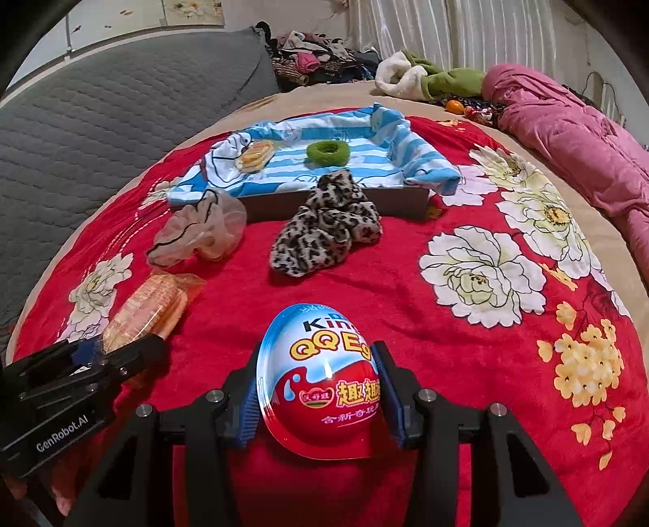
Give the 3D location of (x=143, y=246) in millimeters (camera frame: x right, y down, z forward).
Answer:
(-233, -49, 261)

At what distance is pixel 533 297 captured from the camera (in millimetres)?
138

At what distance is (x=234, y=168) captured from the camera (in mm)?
365

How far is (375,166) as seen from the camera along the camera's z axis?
1.017ft

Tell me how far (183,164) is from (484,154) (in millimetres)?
580

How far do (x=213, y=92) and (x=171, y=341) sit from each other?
1.211 meters

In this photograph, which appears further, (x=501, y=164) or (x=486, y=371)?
(x=501, y=164)

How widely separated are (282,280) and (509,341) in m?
0.169

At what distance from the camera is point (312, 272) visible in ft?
0.604

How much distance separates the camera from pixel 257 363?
9.4cm

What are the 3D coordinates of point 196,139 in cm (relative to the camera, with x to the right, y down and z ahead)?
(-42.7, -48.9, 66.4)

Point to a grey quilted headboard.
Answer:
[102,121]

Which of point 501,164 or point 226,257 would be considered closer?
point 226,257

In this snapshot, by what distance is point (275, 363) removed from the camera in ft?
0.291

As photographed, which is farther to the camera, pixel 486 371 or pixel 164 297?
pixel 164 297

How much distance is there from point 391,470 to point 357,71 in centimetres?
210.5

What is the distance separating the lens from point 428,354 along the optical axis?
0.138 m

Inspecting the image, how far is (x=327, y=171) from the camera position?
30.5 centimetres
